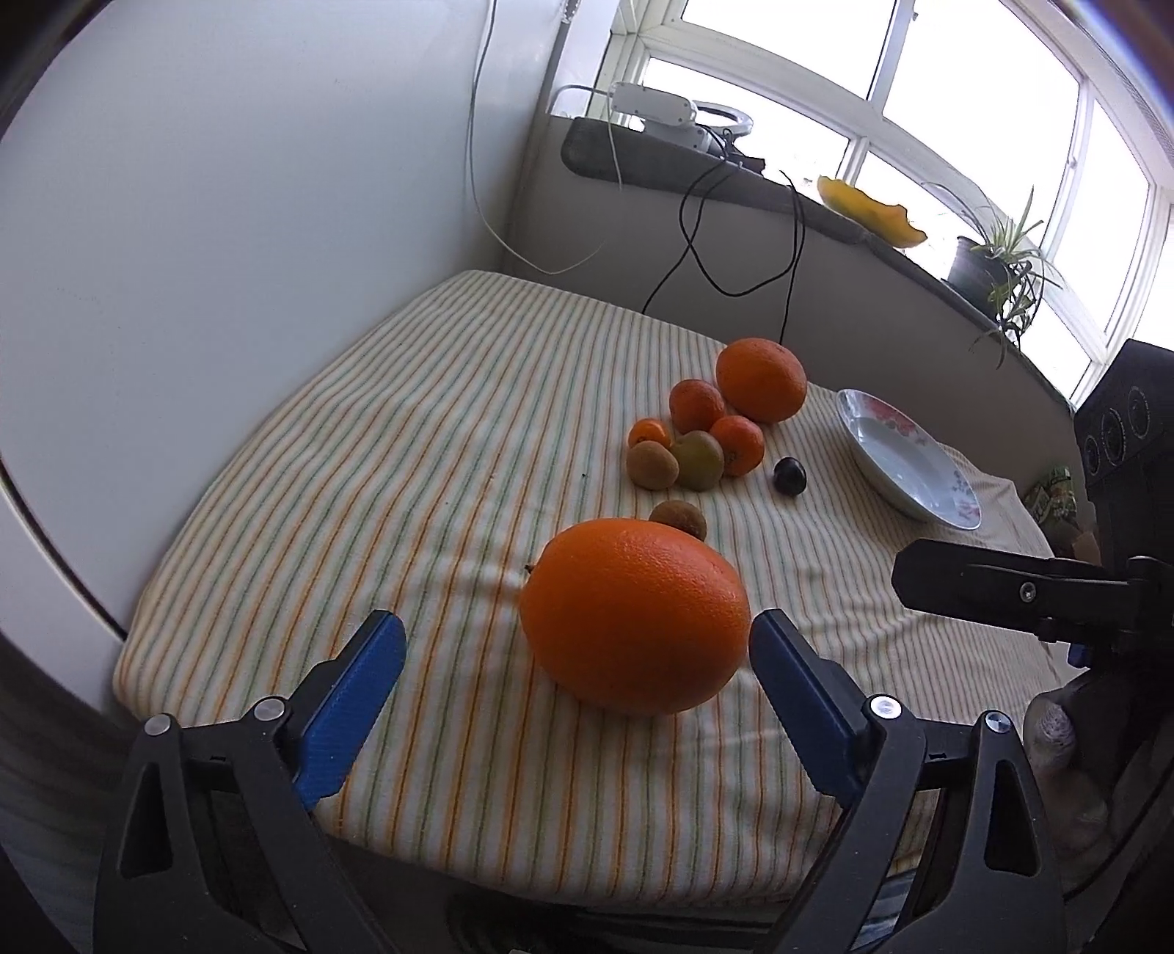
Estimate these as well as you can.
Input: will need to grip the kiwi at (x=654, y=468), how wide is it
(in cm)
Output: 2.7 centimeters
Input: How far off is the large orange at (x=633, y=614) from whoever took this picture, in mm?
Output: 113 millimeters
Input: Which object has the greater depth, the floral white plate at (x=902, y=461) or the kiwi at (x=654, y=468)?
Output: The floral white plate
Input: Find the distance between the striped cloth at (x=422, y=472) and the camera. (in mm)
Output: 204 millimeters
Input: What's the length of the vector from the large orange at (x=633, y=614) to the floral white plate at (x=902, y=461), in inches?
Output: 14.8 inches
